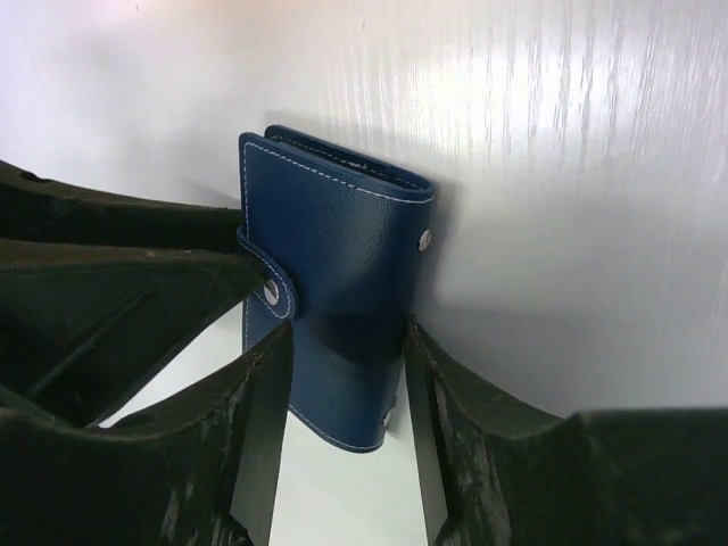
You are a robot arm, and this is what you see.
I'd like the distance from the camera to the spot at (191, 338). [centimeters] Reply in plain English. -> Looks like 16.1 cm.
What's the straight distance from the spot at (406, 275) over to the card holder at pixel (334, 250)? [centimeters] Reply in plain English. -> approx 2.4 cm
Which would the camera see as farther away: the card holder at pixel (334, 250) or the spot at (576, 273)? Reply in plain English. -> It would be the card holder at pixel (334, 250).
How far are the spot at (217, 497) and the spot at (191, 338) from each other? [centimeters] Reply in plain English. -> Estimated: 9.5 cm.
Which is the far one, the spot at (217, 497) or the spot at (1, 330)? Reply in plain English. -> The spot at (1, 330) is more distant.
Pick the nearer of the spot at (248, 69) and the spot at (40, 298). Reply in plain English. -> The spot at (40, 298) is nearer.
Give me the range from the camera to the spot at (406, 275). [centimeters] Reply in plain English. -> Around 13.4 cm.
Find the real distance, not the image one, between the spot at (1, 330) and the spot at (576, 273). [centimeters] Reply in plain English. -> They're about 16.3 cm apart.
